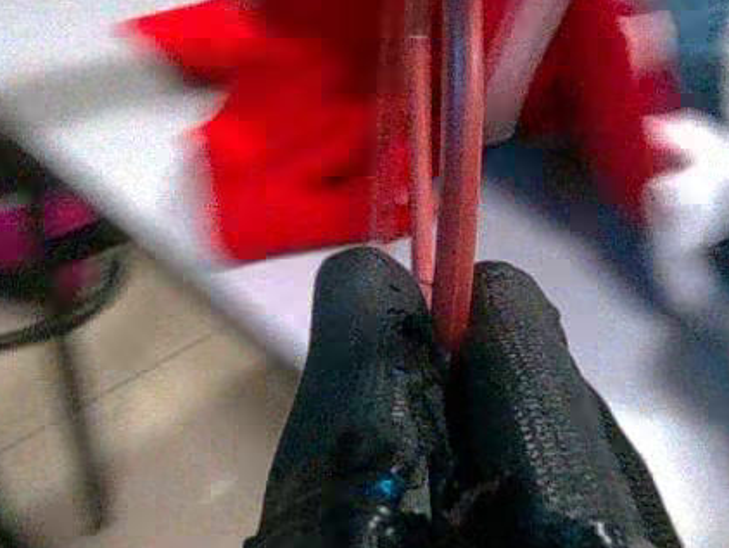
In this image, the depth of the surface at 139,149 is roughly 14.8 in.
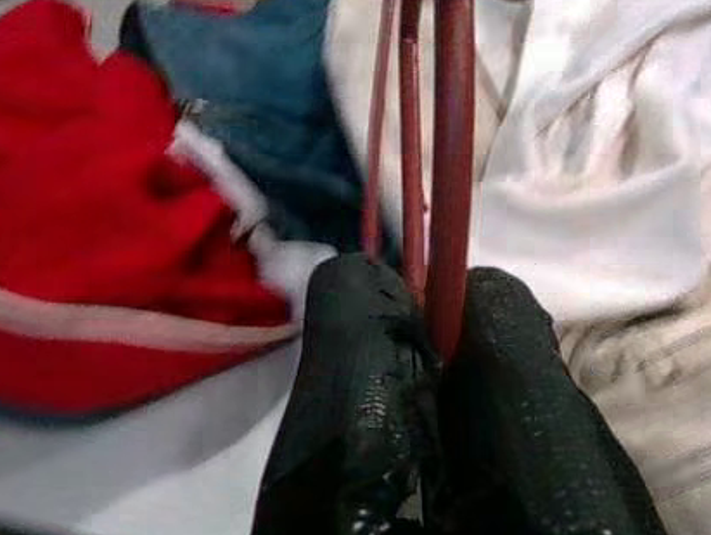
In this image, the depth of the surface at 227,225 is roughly 11.9 in.
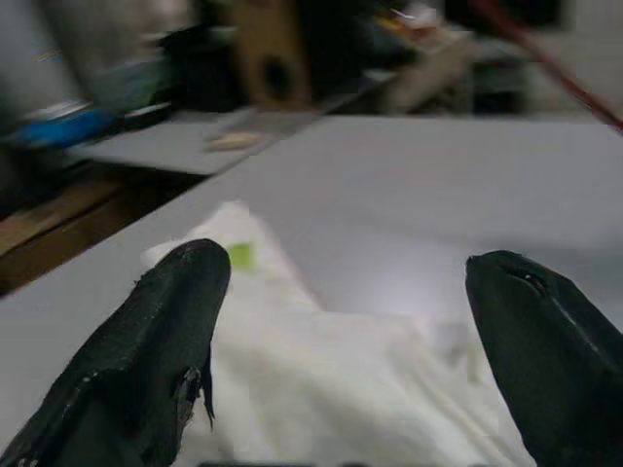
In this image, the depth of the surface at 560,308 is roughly 2.7 in.
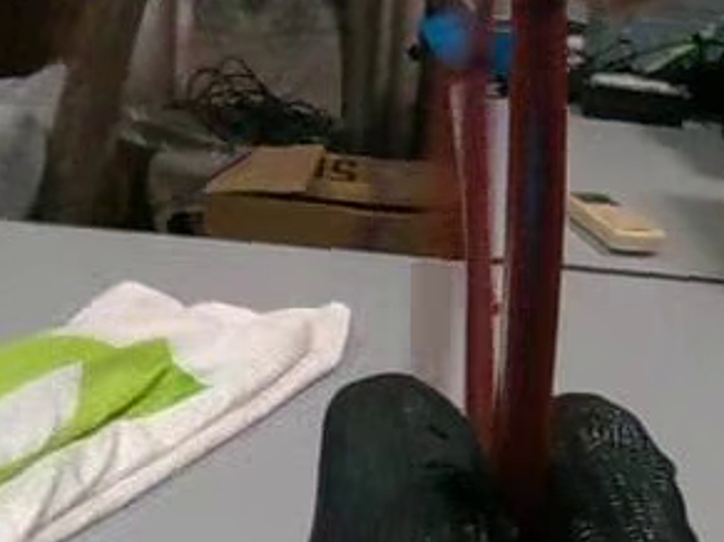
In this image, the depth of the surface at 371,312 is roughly 24.8 in.
